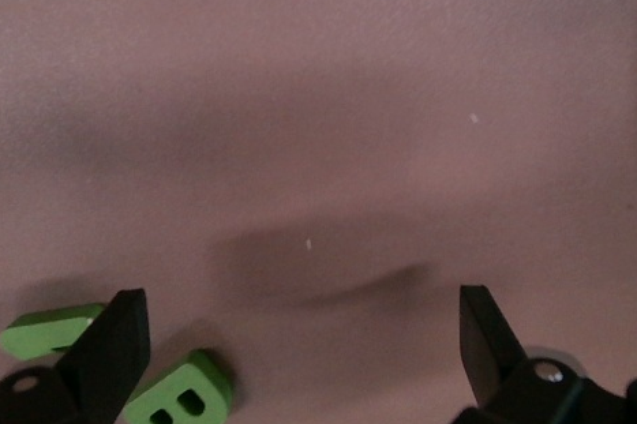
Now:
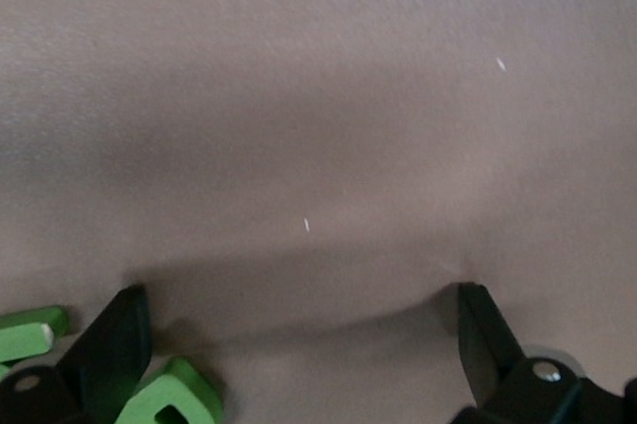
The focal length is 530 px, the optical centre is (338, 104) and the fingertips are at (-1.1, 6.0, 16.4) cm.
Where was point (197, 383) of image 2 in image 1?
[212, 371]
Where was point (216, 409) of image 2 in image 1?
[227, 394]
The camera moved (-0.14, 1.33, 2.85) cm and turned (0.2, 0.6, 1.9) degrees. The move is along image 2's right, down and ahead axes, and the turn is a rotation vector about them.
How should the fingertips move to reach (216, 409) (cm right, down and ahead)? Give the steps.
Same point in image 1: (227, 394)
Lens distortion: small
Corrected for the turn = (227, 394) rotated by (-0.2, -0.6, -1.9) degrees = (231, 401)
Parallax in x = 231 - 216 = 15 px
Pixels from centre = 231 - 338 = -107 px
Depth = (focal length · move right - pixels from centre · move ahead) / parallax = (530 · (-0.14) - (-107) · 2.85) / 15 = (-74.2 - (-304.95)) / 15 = 230.75 / 15 = 15.4 cm
Right of the camera = (x - centre x) · depth / focal length = (216 - 338) · 15.4 / 530 = -3.5 cm
Down from the camera = (y - centre y) · depth / focal length = (409 - 104) · 15.4 / 530 = 8.9 cm
Offset = (right, down, depth) - fingertips = (-3.5, 8.9, 15.4) - (-1.1, 6.0, 16.4) = (-2.4, 2.9, -1.0) cm
Between the fingers? no
